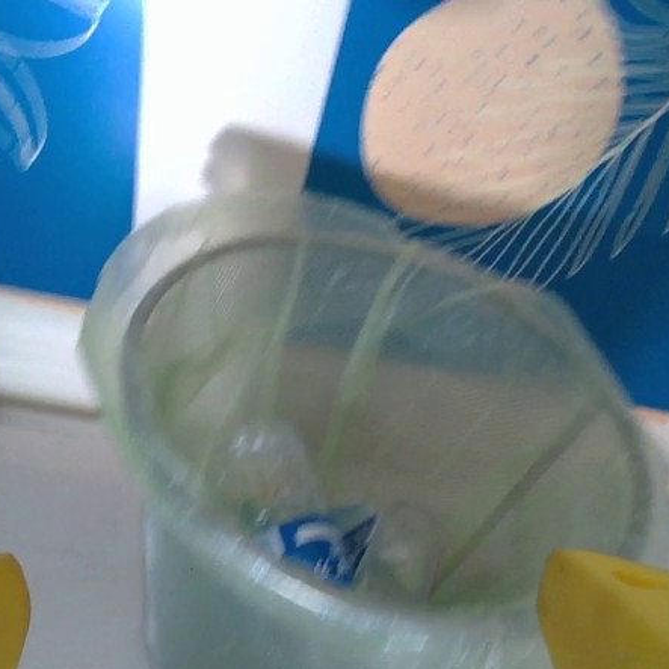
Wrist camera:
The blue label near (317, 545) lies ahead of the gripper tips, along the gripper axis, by 21 cm.
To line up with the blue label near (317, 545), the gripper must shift right.
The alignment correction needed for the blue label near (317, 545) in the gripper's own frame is 2 cm right and 19 cm down.
